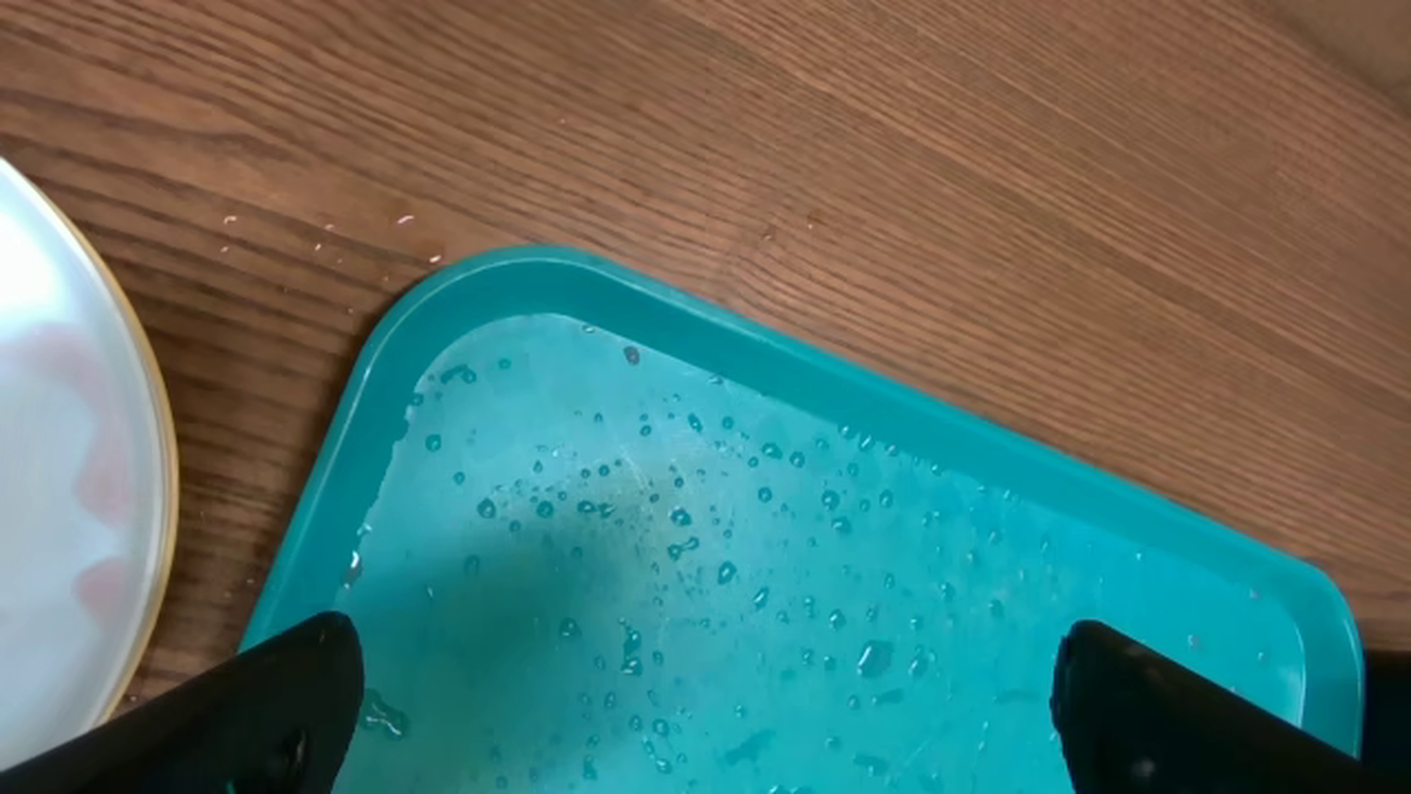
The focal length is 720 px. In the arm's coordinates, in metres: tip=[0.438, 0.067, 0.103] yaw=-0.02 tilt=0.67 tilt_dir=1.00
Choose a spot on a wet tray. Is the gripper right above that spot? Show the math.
Wet tray: pixel (708, 572)
Going straight down, the gripper lands at: (554, 560)
Error right in the image ≈ 0.045 m
Error up in the image ≈ -0.005 m
Image right, in the arm's axes = (cos(yaw), sin(yaw)) = (cos(-0.02), sin(-0.02)) = (1.000, -0.020)
Image up, in the arm's axes = (-sin(yaw), cos(yaw)) = (0.020, 1.000)
Move = error right × image right + error up × image up = 0.045 × (1.000, -0.020) + (-0.005) × (0.020, 1.000) = (0.045, -0.006) m
Target = tip + move = (0.438, 0.067) + (0.045, -0.006) = (0.483, 0.061) m
Length of the move = √(0.045² + (-0.006)²) = 0.045 m
Lined up (within 0.02 m)? 0.045 ≥ 0.02, so no
